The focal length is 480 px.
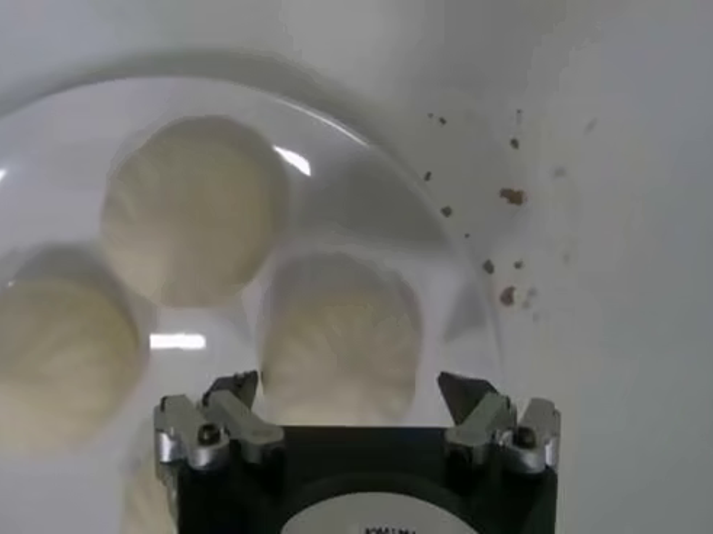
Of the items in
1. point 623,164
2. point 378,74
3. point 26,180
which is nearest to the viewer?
point 26,180

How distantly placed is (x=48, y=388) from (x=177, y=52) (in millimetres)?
170

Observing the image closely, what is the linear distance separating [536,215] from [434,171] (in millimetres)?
65

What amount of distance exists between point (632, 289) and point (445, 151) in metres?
0.141

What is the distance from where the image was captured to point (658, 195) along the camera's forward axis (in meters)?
0.291

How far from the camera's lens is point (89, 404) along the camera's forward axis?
0.644ft

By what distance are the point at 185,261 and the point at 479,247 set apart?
0.519ft

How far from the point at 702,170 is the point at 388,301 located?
0.689 feet

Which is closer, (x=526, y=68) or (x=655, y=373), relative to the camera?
(x=526, y=68)

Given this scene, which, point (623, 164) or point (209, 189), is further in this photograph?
point (623, 164)

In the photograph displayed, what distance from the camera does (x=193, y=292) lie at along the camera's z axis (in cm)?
22.0

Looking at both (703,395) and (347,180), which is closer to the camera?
(347,180)

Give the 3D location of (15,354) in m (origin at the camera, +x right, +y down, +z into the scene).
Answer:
(-0.140, 0.036, 0.185)

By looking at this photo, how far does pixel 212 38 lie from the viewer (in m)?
0.239

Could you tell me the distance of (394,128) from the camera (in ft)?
0.848

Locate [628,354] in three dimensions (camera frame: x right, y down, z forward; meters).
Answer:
(0.161, 0.052, 0.292)

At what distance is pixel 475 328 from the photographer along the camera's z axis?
254mm

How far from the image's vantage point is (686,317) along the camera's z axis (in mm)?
298

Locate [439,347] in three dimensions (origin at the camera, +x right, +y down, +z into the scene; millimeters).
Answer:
(44, 43, 257)

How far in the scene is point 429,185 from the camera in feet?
0.865

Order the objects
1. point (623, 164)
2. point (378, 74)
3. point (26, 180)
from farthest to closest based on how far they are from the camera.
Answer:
1. point (623, 164)
2. point (378, 74)
3. point (26, 180)

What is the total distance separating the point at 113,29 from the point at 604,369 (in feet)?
1.075

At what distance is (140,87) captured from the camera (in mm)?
212
